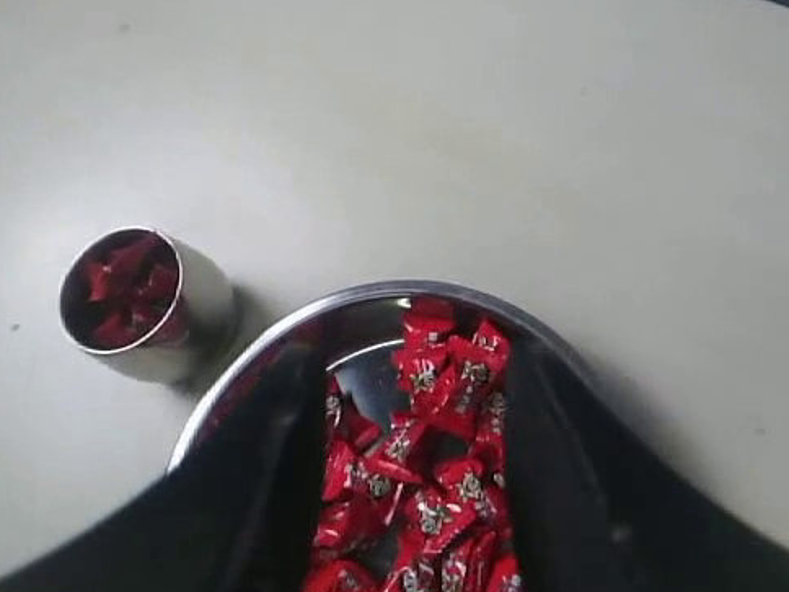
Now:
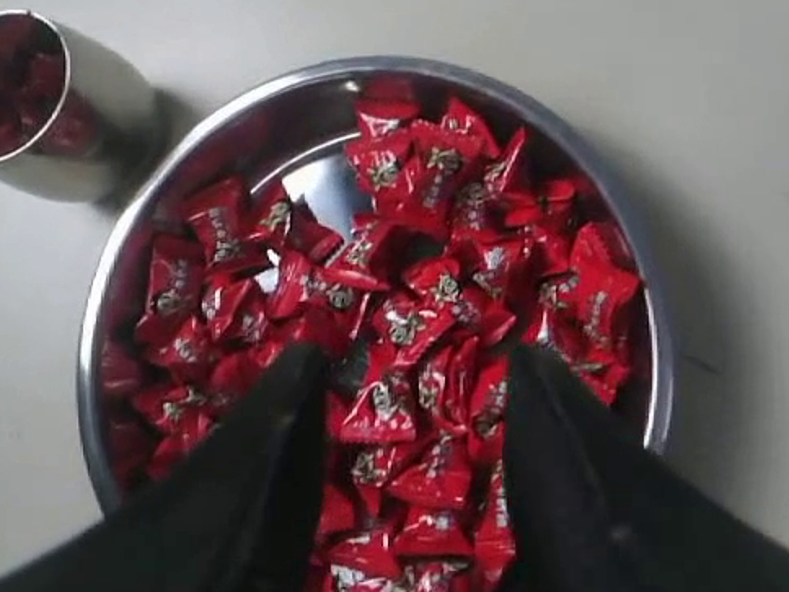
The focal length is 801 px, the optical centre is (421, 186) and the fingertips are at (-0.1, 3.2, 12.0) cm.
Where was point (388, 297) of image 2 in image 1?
[420, 489]
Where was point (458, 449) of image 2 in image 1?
out of view
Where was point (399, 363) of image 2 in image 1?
[427, 551]
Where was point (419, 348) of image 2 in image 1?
[445, 538]
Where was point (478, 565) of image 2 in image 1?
out of view
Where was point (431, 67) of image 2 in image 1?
[468, 295]
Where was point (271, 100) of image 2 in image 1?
[334, 309]
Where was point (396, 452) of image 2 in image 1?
out of view
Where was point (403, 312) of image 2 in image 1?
[432, 504]
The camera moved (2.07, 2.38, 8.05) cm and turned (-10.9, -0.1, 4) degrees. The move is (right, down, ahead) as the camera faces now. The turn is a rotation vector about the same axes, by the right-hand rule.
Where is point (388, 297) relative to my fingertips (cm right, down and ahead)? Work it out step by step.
Match in image 1: (420, 489)
Lens distortion: small
Corrected for the turn = (420, 489) rotated by (10.9, 0.1, -4) degrees = (436, 324)
Disparity in x = 436 − 388 = 48 px
Pixels from centre = 436 − 421 = 15 px
Depth = (focal length × move right − pixels from centre × move ahead) ÷ disparity = (801 × 2.07 − 15 × 8.05) ÷ 48 = (1658.07 − 120.75) ÷ 48 = 1537.32 ÷ 48 = 32.0 cm
Right of the camera = (x − centre x) × depth ÷ focal length = (388 − 421) × 32.0 ÷ 801 = -1.3 cm
Down from the camera = (y − centre y) × depth ÷ focal length = (297 − 186) × 32.0 ÷ 801 = 4.4 cm
Offset = (right, down, depth) − fingertips = (-1.3, 4.4, 32.0) − (-0.1, 3.2, 12.0) = (-1.2, 1.2, 20.0) cm
Would the fingertips close on that exact spot? no
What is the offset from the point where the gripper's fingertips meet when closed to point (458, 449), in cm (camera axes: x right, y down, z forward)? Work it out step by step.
Match in image 1: out of view, so can't triangulate
Estimated depth ≈ 30.0 cm
Right of the camera = (x − centre x) × depth ÷ focal length = (458 − 421) × 30.0 ÷ 801 = 1.4 cm
Down from the camera = (y − centre y) × depth ÷ focal length = (449 − 186) × 30.0 ÷ 801 = 9.9 cm
Offset = (right, down, depth) − fingertips = (1.4, 9.9, 30.0) − (-0.1, 3.2, 12.0) = (1.5, 6.7, 18.0) cm
Would the fingertips close on that exact spot? no
